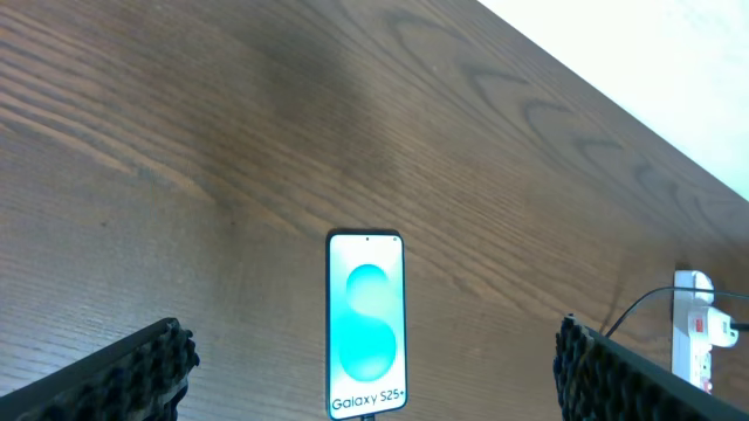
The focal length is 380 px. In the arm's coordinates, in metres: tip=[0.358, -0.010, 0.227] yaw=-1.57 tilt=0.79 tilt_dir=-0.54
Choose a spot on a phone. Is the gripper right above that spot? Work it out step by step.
Phone: at (368, 381)
Going straight down, the gripper lands at: (239, 305)
Gap right in the image ~ 0.111 m
Gap up in the image ~ -0.066 m
Image right, in the arm's axes = (cos(yaw), sin(yaw)) = (cos(-1.57), sin(-1.57)) = (0.001, -1.000)
Image up, in the arm's axes = (-sin(yaw), cos(yaw)) = (1.000, 0.001)
Move = gap right * image right + gap up * image up = 0.111 * (0.001, -1.000) + (-0.066) * (1.000, 0.001) = (-0.066, -0.111) m
New position = tip + move = (0.358, -0.010) + (-0.066, -0.111) = (0.292, -0.121) m
Length of the move = sqrt((-0.066)**2 + (-0.111)**2) = 0.129 m
Lined up (within 0.02 m)? 0.129 >= 0.02, so no
